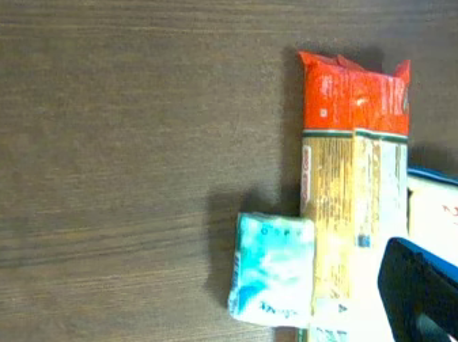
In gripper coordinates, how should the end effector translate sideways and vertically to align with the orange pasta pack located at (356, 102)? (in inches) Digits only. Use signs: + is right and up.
5.7, -2.7

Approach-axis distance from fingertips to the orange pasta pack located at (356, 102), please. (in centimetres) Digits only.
23.1

